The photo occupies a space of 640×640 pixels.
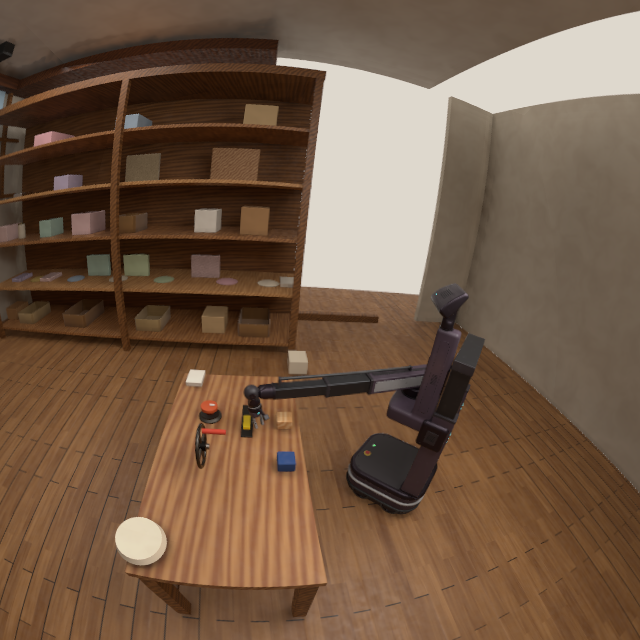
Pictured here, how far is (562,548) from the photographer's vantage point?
1243 mm

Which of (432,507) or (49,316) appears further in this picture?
(49,316)

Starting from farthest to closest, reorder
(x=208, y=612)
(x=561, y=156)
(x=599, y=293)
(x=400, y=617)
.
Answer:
(x=561, y=156), (x=599, y=293), (x=400, y=617), (x=208, y=612)

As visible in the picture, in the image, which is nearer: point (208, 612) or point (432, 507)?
point (208, 612)

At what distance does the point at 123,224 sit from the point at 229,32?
2.71 m

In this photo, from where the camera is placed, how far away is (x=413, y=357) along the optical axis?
12.818 feet

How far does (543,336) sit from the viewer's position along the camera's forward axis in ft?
10.75

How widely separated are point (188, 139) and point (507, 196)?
15.285 ft

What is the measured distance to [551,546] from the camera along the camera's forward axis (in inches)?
50.76

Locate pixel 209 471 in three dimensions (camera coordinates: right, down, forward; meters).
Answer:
(-0.479, 0.657, 1.142)

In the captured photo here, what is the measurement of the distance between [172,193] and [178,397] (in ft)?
9.91

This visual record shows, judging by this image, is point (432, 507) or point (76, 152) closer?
point (432, 507)

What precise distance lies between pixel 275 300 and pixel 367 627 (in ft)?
12.70

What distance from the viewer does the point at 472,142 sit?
158.78 inches

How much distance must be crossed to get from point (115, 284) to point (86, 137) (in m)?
1.73

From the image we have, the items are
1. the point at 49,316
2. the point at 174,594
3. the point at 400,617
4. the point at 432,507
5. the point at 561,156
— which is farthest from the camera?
the point at 49,316

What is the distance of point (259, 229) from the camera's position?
3.09 meters

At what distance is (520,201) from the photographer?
3.60m

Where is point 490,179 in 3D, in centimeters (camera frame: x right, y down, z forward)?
(290.7, -239.6, 421.8)

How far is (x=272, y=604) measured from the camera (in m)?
1.08

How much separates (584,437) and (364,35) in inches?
209.71

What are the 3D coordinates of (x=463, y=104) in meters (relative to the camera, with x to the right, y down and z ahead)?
(2.381, -3.576, 3.741)

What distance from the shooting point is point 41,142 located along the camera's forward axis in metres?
2.09
